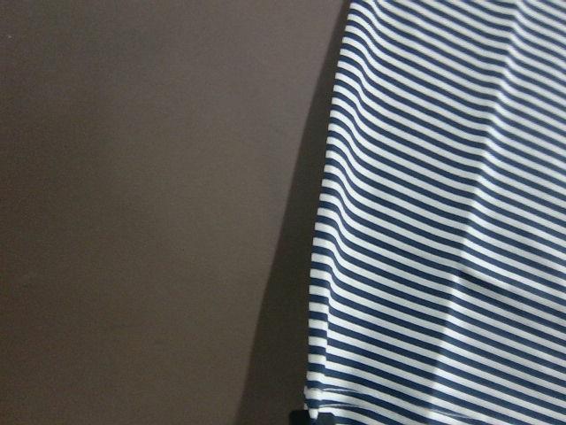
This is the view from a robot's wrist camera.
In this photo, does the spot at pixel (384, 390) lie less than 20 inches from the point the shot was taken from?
Yep.
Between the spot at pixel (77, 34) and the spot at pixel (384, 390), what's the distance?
Approx. 9.2 inches.
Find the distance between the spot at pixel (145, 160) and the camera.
Approx. 7.8 inches.
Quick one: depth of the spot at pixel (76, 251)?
Approx. 7.6 inches.
